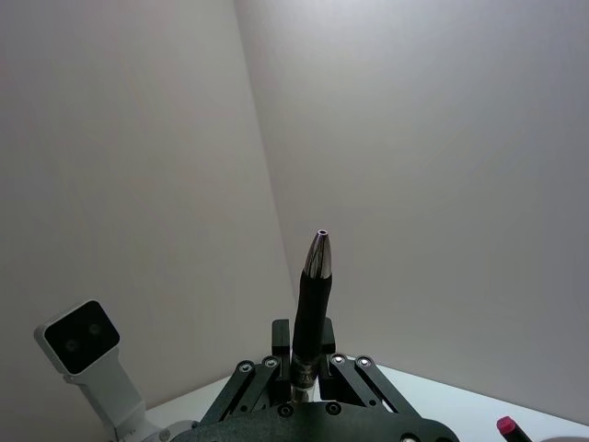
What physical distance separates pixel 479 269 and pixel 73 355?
533mm

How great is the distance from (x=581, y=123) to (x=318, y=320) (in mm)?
459

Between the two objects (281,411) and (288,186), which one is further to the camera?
(288,186)

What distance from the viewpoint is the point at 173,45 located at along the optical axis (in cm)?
77.9

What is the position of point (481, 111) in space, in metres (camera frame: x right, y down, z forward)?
(0.264, -0.152, 0.499)

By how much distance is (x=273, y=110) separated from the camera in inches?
33.65

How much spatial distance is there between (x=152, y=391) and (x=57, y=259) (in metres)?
0.33

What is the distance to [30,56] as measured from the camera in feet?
2.10

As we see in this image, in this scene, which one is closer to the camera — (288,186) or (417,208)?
(417,208)

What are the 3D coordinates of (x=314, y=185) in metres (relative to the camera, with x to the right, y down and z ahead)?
(0.049, -0.078, 0.796)

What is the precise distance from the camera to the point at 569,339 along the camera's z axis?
18.44 inches

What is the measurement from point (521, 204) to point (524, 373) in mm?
249

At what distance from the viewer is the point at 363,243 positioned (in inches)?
28.28

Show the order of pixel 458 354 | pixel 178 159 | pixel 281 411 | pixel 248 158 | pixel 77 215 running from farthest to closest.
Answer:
1. pixel 248 158
2. pixel 178 159
3. pixel 77 215
4. pixel 458 354
5. pixel 281 411

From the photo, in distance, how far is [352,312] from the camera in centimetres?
78.0

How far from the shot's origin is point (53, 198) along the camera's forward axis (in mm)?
651

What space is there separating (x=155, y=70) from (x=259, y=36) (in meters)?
0.25

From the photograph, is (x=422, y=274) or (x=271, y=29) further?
(x=271, y=29)

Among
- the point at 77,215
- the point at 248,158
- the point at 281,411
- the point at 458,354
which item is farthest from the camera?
the point at 248,158

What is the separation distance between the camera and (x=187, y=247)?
78.2 centimetres

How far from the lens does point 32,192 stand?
24.94 inches

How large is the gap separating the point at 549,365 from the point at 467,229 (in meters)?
0.21

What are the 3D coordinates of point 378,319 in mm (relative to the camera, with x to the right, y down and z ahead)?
(174, 196, 725)
